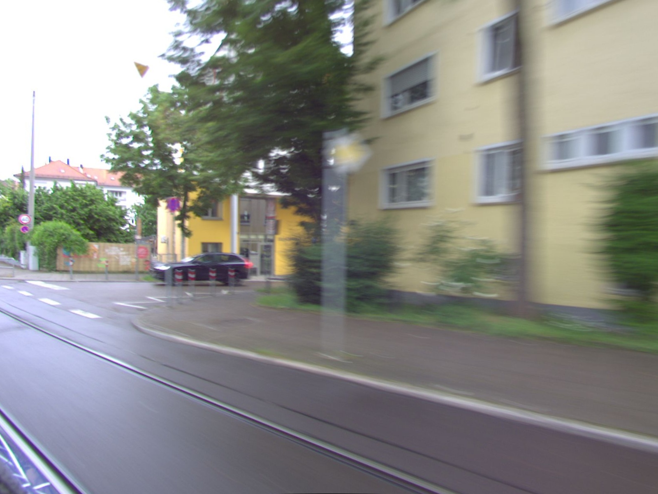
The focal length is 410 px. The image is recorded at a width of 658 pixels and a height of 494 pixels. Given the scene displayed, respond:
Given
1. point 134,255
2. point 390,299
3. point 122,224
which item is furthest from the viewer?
point 122,224

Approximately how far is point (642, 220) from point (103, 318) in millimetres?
11051

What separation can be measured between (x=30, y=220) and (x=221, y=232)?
452 inches

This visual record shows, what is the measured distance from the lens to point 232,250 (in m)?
27.9

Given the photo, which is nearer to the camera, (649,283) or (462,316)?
(649,283)

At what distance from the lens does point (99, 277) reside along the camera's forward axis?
23.2 metres

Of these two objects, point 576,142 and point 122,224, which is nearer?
point 576,142

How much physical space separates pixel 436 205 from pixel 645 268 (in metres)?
6.04

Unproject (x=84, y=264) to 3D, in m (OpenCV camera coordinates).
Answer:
(-13.96, 0.94, 23.65)

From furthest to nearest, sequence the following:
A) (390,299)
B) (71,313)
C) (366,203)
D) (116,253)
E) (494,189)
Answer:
1. (116,253)
2. (366,203)
3. (71,313)
4. (494,189)
5. (390,299)

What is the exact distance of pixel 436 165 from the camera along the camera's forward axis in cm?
1126

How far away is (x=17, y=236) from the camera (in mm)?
28028

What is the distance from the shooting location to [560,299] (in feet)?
26.9

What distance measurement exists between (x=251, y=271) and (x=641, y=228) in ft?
58.2

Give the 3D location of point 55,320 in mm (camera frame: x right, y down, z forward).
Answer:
(-6236, 1633, 9455)

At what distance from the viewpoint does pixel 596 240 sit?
7.65m

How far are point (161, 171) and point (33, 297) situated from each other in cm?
1264

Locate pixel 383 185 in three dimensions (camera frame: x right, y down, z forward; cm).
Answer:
(180, -195, 1339)

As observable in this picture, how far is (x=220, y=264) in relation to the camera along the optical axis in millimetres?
20522

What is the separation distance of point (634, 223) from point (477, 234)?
4.41 m

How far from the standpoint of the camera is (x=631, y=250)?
5.73 metres

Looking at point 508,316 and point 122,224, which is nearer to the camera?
point 508,316

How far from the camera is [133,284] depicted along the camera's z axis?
20.9 metres
